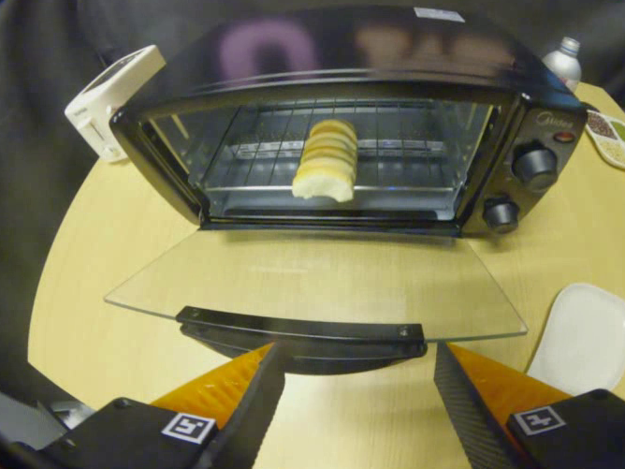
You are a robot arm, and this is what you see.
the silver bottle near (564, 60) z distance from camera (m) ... 0.23
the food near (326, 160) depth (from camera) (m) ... 0.24
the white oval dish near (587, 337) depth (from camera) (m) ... 0.20
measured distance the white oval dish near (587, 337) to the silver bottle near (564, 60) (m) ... 0.40
